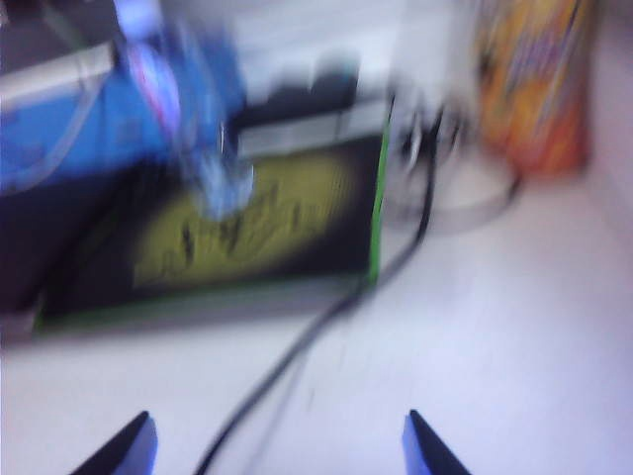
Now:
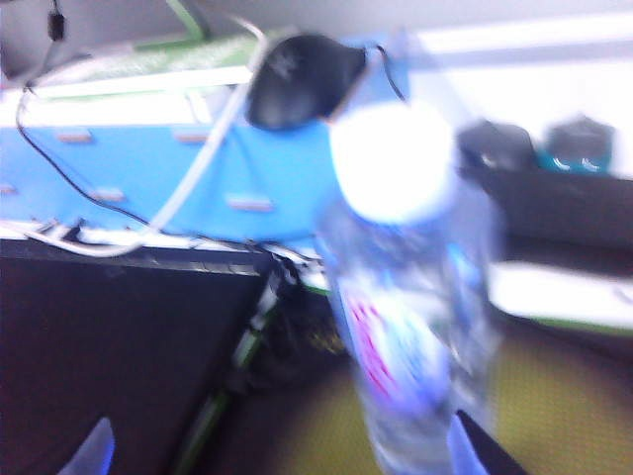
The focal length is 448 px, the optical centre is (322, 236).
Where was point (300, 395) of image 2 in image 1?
[162, 199]
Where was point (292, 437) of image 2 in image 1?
[157, 212]
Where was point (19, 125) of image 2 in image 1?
out of view
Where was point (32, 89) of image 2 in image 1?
out of view
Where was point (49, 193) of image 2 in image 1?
out of view
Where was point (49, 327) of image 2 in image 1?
out of view
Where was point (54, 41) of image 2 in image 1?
out of view
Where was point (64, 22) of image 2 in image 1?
out of view
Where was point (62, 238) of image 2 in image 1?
out of view
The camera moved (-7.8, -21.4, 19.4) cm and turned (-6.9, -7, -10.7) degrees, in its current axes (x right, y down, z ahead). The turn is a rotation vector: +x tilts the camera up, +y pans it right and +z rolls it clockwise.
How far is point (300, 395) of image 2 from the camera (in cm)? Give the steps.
In image 1: (162, 199)
Lens distortion: small
Corrected for the turn = (162, 199) rotated by (6.9, 7, 10.7) degrees = (233, 122)
Parallax in y = 122 − 395 = -273 px
Pixels from centre = 122 − 236 = -114 px
Depth = (focal length × move down − pixels from centre × move ahead) / parallax = (448 × (-21.4) − (-114) × 19.4) / (-273) = (-9587.2 − (-2211.6)) / (-273) = -7375.6 / (-273) = 27.0 cm
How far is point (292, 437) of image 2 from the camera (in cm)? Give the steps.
In image 1: (157, 212)
Lens distortion: small
Corrected for the turn = (157, 212) rotated by (6.9, 7, 10.7) degrees = (226, 135)
Parallax in y = 135 − 437 = -302 px
Pixels from centre = 135 − 236 = -101 px
Depth = (focal length × move down − pixels from centre × move ahead) / parallax = (448 × (-21.4) − (-101) × 19.4) / (-302) = (-9587.2 − (-1959.4)) / (-302) = -7627.8 / (-302) = 25.3 cm
